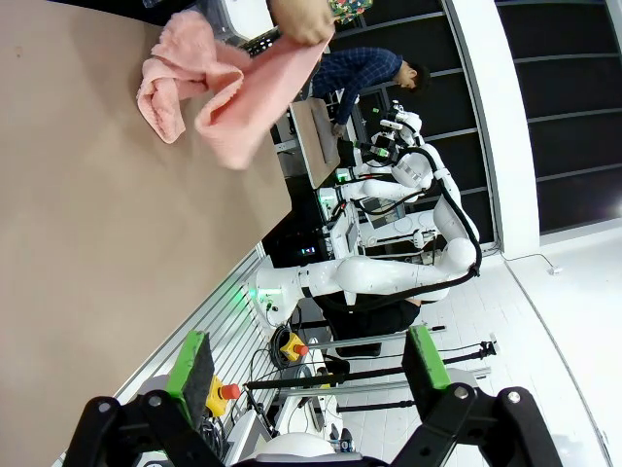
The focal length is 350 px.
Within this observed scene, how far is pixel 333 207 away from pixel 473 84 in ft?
10.371

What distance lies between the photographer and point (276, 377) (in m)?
1.182

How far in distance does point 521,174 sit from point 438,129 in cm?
128.0

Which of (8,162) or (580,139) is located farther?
(580,139)

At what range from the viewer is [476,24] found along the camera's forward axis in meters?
3.612

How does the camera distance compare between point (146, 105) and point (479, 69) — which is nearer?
point (146, 105)

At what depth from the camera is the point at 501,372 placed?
7.767 feet

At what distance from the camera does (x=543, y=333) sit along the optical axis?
2530 mm

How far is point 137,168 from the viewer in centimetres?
54.4

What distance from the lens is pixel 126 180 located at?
51.5cm

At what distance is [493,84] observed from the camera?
3802 millimetres

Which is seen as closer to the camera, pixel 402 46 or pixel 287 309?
pixel 287 309

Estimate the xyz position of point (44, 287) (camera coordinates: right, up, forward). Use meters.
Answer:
(-0.321, -0.059, 0.339)

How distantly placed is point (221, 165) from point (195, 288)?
1.079 feet

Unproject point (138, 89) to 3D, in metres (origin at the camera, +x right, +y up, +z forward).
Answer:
(-0.318, 0.276, 0.561)

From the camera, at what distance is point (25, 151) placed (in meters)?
0.331

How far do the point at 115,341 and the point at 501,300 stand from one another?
375.6cm

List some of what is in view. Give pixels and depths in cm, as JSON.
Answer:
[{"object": "yellow box", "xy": [222, 394], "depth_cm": 75.2}]
